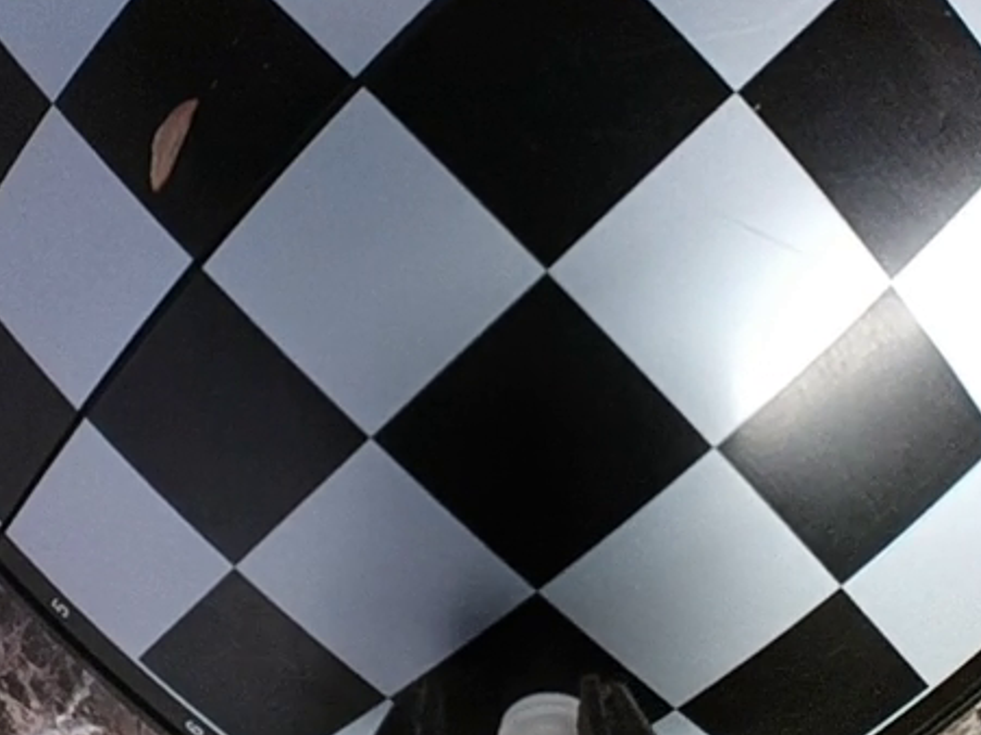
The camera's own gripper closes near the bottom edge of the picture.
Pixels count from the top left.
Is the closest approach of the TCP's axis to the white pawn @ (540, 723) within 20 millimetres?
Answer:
Yes
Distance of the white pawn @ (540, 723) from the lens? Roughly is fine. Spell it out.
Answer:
Ninety-seven millimetres
